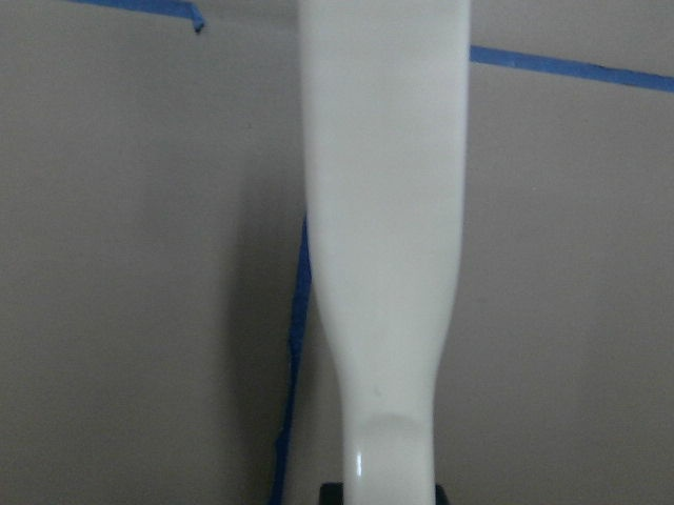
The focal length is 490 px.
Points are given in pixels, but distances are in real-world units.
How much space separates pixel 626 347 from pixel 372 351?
0.272 metres

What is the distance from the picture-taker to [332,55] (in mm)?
122

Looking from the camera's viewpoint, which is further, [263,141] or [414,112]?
[263,141]

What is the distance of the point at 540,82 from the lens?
31.0 centimetres

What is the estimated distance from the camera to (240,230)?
302 mm

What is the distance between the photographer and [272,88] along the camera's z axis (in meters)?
0.300

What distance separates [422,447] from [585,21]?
30.2 cm

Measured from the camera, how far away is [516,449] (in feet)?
1.046

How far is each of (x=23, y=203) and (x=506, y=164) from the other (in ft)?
0.976

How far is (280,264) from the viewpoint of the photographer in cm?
30.4

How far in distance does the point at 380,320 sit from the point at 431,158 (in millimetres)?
43

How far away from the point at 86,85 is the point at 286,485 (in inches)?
10.85

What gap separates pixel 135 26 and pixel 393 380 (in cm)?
27.4

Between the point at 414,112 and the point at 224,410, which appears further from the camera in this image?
the point at 224,410

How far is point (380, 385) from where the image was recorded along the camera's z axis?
4.90 inches

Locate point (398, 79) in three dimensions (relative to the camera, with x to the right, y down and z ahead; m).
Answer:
(0.015, -0.042, 0.120)

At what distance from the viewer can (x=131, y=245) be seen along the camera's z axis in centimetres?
29.7

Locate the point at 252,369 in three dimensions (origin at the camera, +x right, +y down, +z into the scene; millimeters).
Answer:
(-54, 75, 305)

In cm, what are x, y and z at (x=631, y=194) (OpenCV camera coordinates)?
(19.1, -3.7, 31.8)

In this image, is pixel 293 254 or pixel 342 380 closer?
pixel 342 380

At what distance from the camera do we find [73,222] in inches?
11.58
